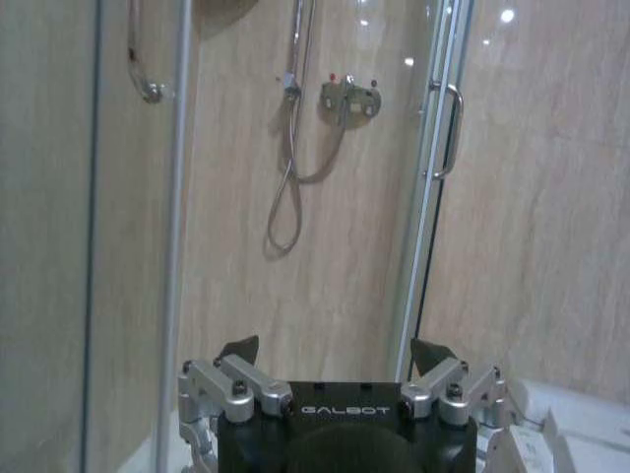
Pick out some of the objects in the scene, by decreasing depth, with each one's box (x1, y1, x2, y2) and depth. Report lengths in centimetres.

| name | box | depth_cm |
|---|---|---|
| metal shower hose | [267, 0, 349, 256] | 113.4 |
| metal door handle | [429, 81, 464, 180] | 74.4 |
| glass shower door | [389, 0, 473, 381] | 71.3 |
| metal door handle | [127, 0, 163, 103] | 41.3 |

